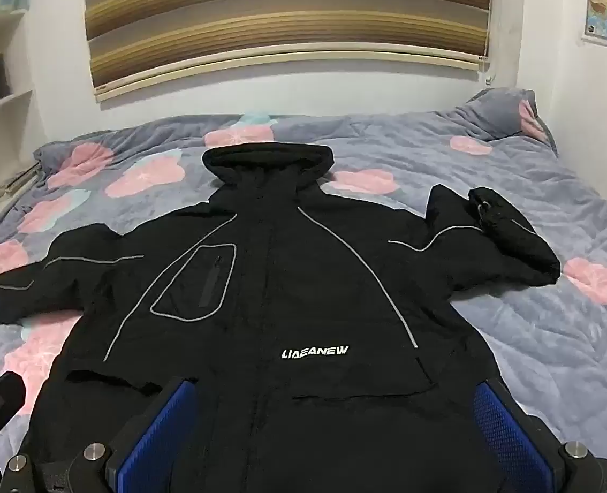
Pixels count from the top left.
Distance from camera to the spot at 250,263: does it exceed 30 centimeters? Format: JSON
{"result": true}
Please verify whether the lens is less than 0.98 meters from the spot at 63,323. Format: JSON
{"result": true}
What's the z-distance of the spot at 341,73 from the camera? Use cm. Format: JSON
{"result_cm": 96.2}
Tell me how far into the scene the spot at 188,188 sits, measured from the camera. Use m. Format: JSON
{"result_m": 0.726}
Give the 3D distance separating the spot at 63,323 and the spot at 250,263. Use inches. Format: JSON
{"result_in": 12.6}
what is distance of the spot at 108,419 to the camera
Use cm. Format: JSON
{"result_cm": 25.9}
